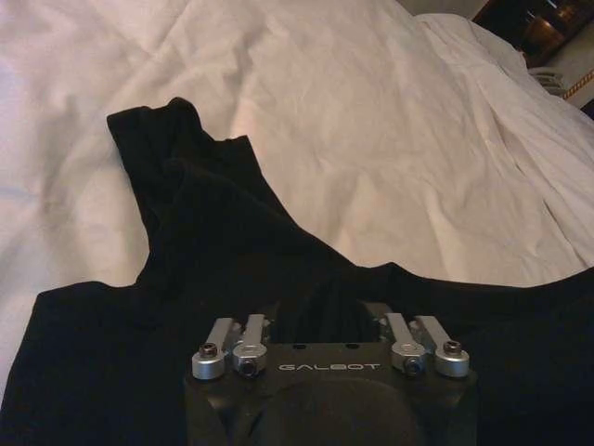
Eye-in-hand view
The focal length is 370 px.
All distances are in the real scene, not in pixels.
Input: how far between the spot at pixel x=114, y=198 and the spot at pixel x=379, y=168
Output: 34.6 cm
Input: The spot at pixel x=116, y=266 is how far from the camera?
Output: 23.5 cm
Input: Using depth, how far is the spot at pixel x=473, y=79 from the spot at pixel x=36, y=422?
Output: 123.0 cm
Input: How far back from the lens is the spot at pixel x=114, y=198?
Output: 25.5 cm
Input: Can you tell me which is farther away, the spot at pixel x=473, y=79 or the spot at pixel x=53, y=347?
Output: the spot at pixel x=473, y=79
Input: Can you tell how far the spot at pixel x=379, y=168 is from the camera?
Output: 49.8 cm
Input: Which is nearest the camera out of the spot at pixel x=36, y=422 and the spot at pixel x=66, y=124?
Output: the spot at pixel x=36, y=422
